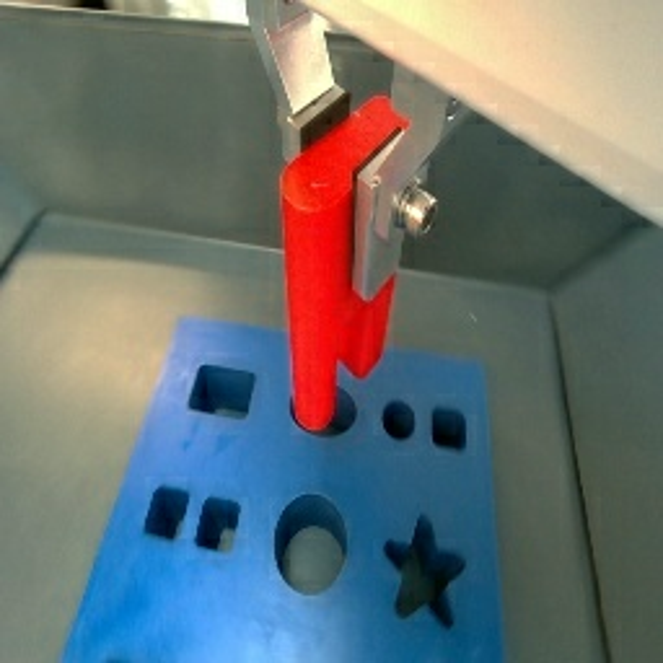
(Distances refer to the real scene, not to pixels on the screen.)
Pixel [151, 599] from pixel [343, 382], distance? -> approx. 0.151 m
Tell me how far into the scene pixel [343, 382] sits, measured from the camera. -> approx. 0.284 m
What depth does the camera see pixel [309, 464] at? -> approx. 0.257 m
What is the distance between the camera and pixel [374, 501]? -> approx. 0.247 m
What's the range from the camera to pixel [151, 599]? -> approx. 0.222 m
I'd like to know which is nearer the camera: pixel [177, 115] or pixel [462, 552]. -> pixel [462, 552]
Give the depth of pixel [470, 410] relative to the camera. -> approx. 0.274 m
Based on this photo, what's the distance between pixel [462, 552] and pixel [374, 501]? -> approx. 0.055 m
